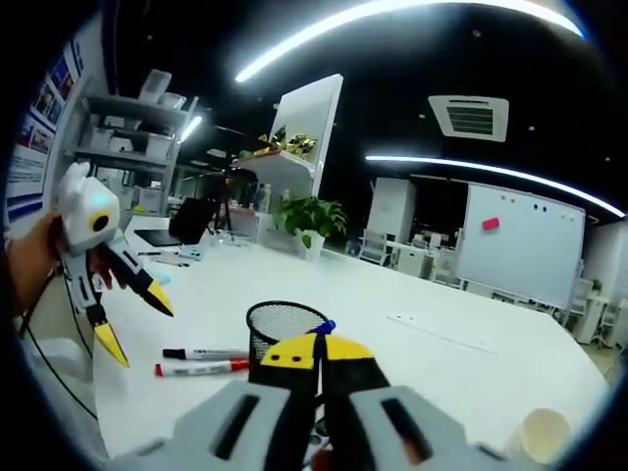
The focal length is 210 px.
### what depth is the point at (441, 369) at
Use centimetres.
25.7 cm

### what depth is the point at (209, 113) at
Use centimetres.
303.5 cm

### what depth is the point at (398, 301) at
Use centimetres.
59.0 cm

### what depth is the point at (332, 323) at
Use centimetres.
18.3 cm

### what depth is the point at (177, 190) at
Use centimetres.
559.3 cm

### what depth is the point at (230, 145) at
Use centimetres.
111.8 cm

